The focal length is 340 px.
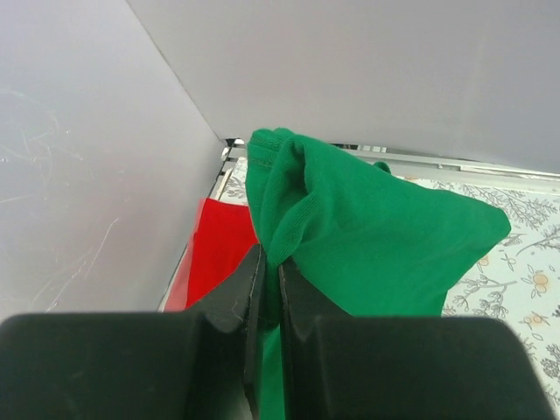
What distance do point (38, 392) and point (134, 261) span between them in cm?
47.1

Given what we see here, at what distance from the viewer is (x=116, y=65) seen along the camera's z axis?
1.288 feet

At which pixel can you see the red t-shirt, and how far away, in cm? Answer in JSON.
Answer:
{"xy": [219, 254], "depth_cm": 42.1}

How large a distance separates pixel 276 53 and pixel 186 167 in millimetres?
225

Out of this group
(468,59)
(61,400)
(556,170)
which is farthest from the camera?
(556,170)

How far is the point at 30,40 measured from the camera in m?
0.306

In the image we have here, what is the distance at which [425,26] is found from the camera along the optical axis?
0.320 m

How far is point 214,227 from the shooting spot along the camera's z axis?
17.12 inches

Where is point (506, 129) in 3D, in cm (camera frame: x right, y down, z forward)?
(27.3, -9.8, 39.8)

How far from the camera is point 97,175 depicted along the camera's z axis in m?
0.393

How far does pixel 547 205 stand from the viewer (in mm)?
393

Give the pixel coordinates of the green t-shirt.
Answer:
(367, 236)

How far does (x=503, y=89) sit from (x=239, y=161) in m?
0.366

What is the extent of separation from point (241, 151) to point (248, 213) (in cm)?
19.2

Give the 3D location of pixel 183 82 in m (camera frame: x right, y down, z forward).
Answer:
(-0.131, -0.190, 0.497)

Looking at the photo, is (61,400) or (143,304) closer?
(61,400)

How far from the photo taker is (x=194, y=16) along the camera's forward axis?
1.274 feet

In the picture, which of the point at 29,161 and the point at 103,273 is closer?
the point at 29,161

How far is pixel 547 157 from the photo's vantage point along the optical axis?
40.9 centimetres
